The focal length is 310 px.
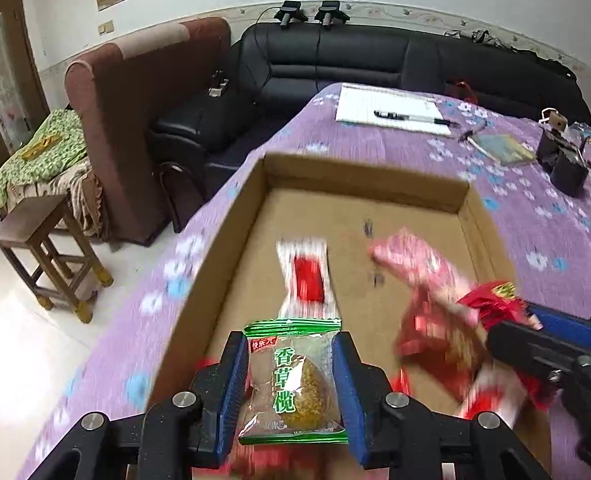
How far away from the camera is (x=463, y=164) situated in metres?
0.362

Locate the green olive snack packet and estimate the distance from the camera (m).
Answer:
(293,385), 0.100 m

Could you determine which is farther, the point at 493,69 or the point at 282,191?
the point at 493,69

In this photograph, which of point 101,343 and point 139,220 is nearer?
point 101,343

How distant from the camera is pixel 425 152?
0.382m

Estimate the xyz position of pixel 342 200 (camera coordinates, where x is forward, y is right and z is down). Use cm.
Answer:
(28.9, 4.4, -3.7)

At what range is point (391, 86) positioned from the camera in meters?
1.227

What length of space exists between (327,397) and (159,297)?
0.518 ft

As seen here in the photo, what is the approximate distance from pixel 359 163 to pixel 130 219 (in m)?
1.268

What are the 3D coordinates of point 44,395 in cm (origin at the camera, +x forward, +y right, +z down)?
(81.3, -99.8, 59.8)

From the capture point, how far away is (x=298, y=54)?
4.174ft

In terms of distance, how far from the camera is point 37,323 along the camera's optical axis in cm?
105.3

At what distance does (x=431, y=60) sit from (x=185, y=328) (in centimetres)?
144.9

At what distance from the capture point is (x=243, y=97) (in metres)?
1.365

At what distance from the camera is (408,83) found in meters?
1.191

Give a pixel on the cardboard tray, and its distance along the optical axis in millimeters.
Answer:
[368,185], 282 millimeters

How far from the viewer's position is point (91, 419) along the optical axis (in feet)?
0.195

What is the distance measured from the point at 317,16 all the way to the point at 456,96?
791 mm

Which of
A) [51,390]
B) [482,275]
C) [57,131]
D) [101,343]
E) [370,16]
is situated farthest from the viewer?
[57,131]
